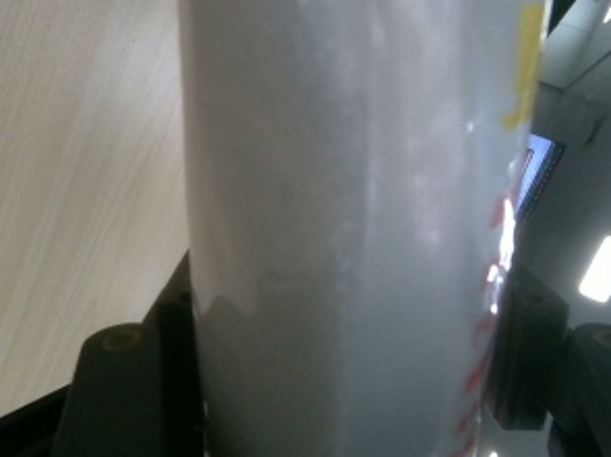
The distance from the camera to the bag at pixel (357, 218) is 5.8 cm.
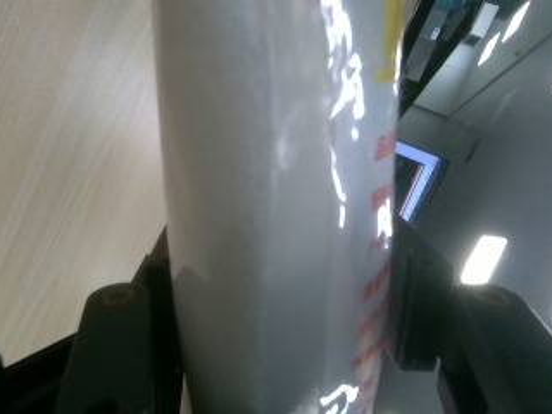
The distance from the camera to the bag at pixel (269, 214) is 6.0 cm.
